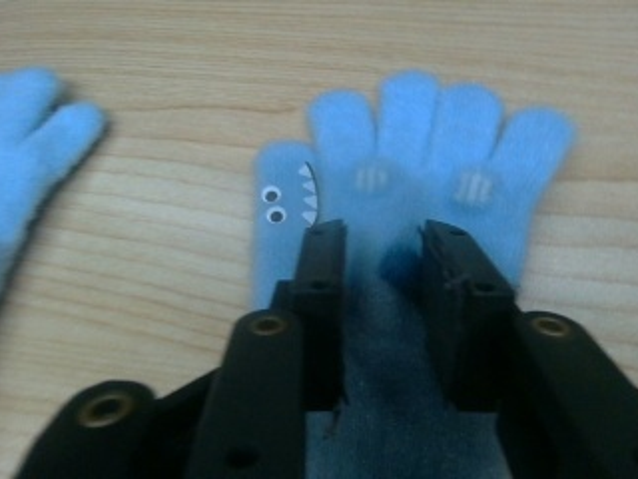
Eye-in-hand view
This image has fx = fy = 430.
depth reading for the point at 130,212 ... 13.8cm
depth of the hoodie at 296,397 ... not in the image
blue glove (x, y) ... 417,170
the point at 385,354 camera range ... 9.1cm
